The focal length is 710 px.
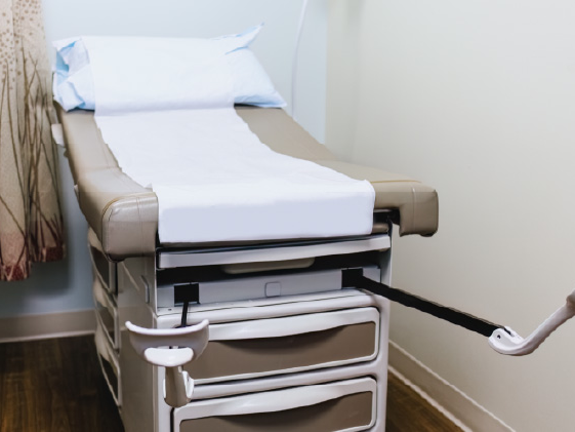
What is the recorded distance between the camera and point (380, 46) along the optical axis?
208cm

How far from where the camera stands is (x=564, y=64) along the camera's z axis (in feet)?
4.61

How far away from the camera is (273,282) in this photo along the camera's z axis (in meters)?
1.24

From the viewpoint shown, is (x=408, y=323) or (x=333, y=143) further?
(x=333, y=143)

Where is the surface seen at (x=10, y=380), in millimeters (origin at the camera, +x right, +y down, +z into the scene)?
(-775, 459, 1953)

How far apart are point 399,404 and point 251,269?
2.68 ft

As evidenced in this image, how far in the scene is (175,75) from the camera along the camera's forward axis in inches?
71.7

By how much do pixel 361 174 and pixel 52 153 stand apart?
112cm

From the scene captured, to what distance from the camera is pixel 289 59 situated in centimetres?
241

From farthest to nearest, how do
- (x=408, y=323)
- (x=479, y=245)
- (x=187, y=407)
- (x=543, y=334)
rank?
(x=408, y=323), (x=479, y=245), (x=187, y=407), (x=543, y=334)

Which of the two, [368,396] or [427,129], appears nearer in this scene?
[368,396]

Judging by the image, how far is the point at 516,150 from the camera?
5.07 ft

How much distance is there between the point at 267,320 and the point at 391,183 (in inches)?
12.8

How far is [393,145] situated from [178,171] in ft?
2.74

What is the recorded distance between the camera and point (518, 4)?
1519 millimetres

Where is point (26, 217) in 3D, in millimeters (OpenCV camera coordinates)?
(-764, 3, 2041)

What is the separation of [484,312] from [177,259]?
0.86 meters

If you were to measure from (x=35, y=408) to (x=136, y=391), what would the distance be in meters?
0.58

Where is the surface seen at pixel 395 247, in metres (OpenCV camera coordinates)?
(0.31, 0.09, 2.07)

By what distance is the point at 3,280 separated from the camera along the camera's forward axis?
6.84 ft

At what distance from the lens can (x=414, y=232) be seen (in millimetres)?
1257

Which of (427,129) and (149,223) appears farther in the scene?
(427,129)

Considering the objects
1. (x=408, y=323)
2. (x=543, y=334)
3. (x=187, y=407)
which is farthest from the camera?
(x=408, y=323)
